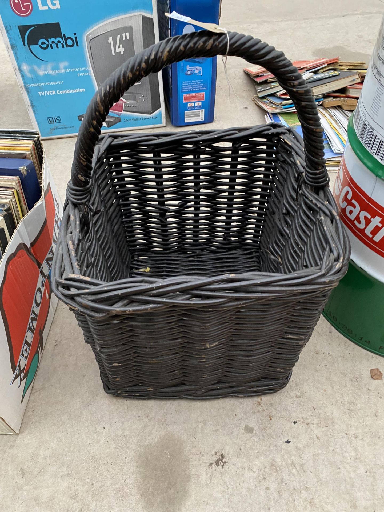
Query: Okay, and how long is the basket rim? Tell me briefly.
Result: Along its longest axis, the basket rim measures 351 mm.
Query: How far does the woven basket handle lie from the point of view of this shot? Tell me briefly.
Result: The distance from the camera to the woven basket handle is 664 mm.
